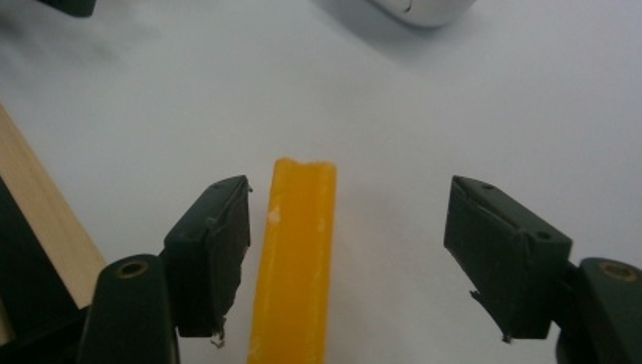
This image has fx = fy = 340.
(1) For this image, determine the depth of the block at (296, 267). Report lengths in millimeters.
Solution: Roughly 134 mm.
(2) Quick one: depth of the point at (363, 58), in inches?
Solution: Roughly 10.2 in.
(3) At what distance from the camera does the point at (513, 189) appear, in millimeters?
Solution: Roughly 218 mm.
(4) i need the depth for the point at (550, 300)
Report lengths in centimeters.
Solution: Roughly 7.0 cm.
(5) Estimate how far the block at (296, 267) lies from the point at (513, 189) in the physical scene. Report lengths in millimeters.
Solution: Roughly 161 mm.
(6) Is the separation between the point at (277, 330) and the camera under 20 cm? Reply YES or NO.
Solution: YES.
